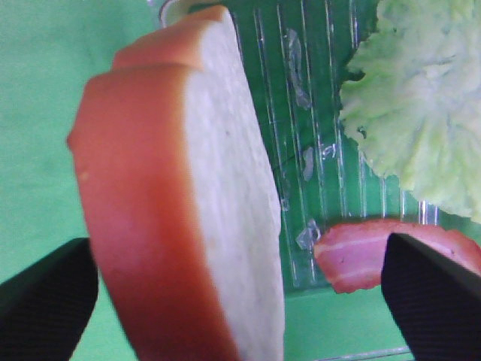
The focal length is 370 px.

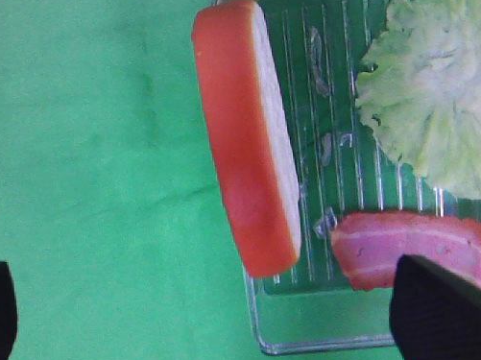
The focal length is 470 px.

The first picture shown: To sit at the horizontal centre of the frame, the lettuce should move left.
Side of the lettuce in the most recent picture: right.
